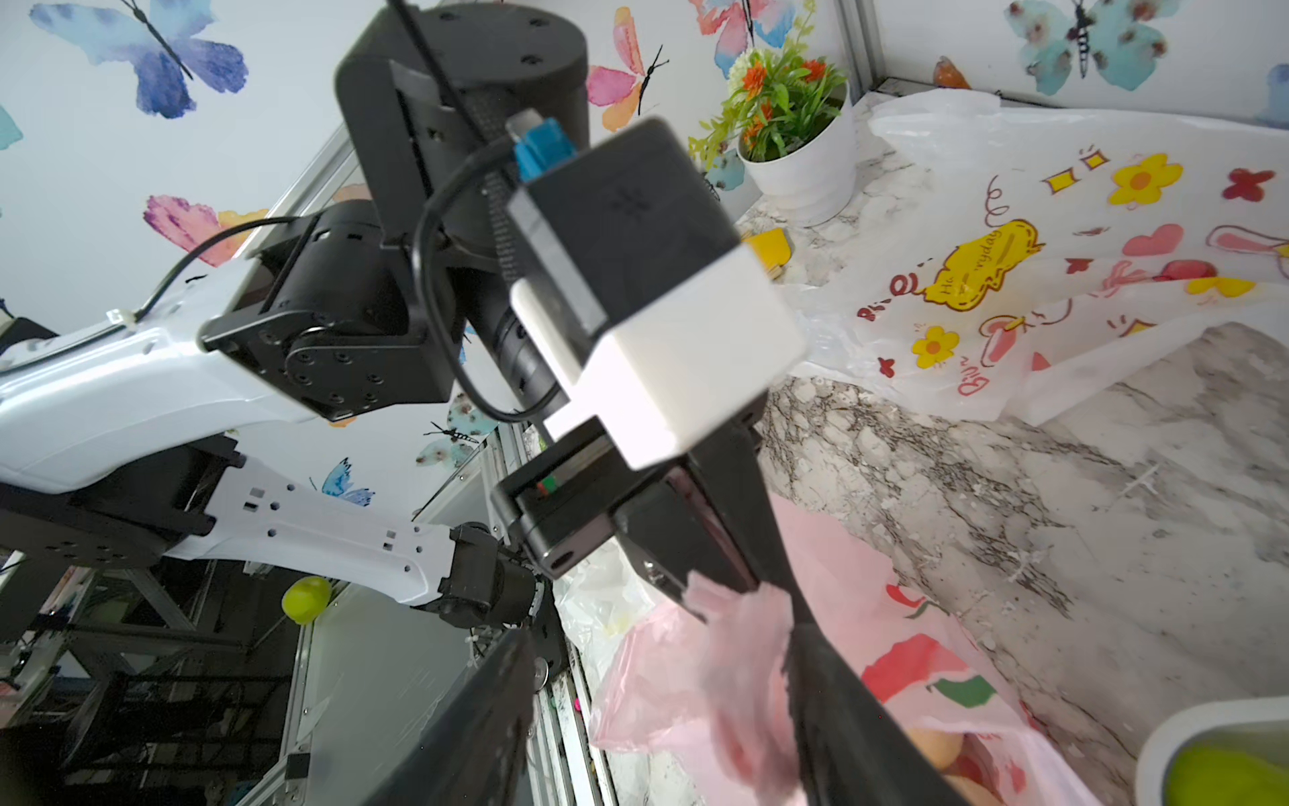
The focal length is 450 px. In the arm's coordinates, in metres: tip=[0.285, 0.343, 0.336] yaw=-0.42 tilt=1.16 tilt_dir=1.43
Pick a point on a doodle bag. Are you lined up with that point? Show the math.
Doodle bag: at (1046, 265)
Spot straight below the gripper: (893, 720)
Offset right in the picture: about 0.187 m
Offset up in the picture: about 0.254 m
Picture right, in the arm's axes = (cos(yaw), sin(yaw)) = (cos(-0.42), sin(-0.42)) = (0.913, -0.408)
Picture up, in the arm's axes = (-sin(yaw), cos(yaw)) = (0.408, 0.913)
Move = offset right * picture right + offset up * picture up = 0.187 * (0.913, -0.408) + 0.254 * (0.408, 0.913) = (0.274, 0.156) m
Goal = tip + move = (0.285, 0.343) + (0.274, 0.156) = (0.559, 0.499) m
Distance to move = sqrt(0.274^2 + 0.156^2) = 0.315 m
Lined up (within 0.02 m)? 0.315 >= 0.02, so no
